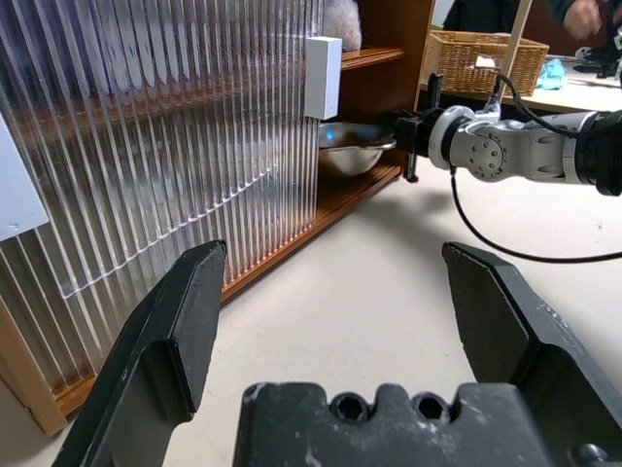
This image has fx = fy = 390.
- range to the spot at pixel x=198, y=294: 8.3 cm.
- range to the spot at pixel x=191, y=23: 20.7 cm.
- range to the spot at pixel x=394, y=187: 52.1 cm.
